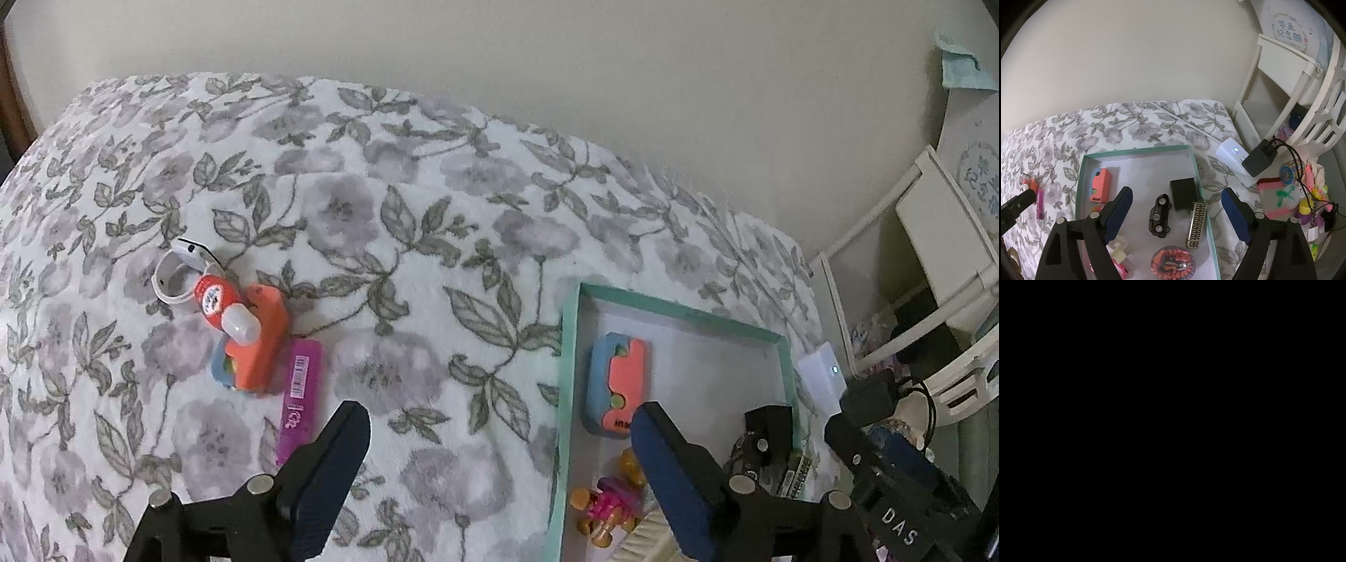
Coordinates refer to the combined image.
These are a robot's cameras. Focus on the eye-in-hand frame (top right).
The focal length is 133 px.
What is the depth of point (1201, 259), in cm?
17.1
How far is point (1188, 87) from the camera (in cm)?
39.2
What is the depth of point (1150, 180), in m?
0.251
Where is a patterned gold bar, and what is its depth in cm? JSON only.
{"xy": [1196, 225], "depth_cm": 18.3}
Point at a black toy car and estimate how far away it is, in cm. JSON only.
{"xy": [1159, 216], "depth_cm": 18.5}
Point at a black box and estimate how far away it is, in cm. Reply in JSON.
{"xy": [1184, 192], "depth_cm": 21.5}
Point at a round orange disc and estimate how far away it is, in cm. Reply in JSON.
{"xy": [1173, 263], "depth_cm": 14.7}
